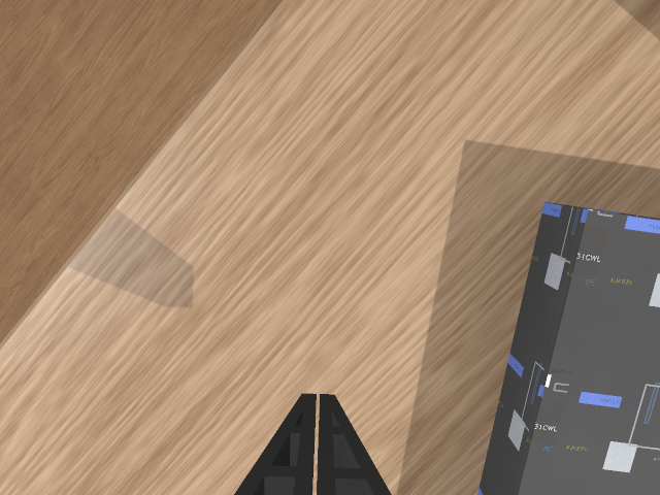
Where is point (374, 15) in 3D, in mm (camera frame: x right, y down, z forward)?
(15, -75, 147)

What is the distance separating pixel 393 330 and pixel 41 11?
816 millimetres

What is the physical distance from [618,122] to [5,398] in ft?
0.794

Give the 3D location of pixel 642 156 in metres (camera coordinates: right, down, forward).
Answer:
(0.108, -0.031, 0.156)

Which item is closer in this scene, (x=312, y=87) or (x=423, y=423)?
(x=312, y=87)

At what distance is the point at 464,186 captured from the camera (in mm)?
157

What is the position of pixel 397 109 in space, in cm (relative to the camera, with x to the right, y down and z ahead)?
(2.3, -4.6, 15.2)

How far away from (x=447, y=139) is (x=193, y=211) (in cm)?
9.1

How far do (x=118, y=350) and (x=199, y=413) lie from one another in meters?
0.038

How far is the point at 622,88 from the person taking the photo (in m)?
0.152

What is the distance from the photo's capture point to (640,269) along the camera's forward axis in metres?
0.137

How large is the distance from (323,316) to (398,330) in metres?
0.028

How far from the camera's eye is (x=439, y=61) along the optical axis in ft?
0.491

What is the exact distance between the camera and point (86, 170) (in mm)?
747

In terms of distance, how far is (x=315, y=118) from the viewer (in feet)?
0.501

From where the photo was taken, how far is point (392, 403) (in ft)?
0.564

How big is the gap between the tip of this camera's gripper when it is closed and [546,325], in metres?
0.079

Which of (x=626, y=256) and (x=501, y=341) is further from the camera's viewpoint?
(x=501, y=341)

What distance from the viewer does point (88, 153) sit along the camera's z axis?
74.2cm

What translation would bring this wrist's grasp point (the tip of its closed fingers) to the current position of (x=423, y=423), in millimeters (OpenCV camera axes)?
(39, 18, 42)

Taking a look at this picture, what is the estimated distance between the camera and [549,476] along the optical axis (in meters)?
0.149

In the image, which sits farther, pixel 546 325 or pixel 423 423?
pixel 423 423
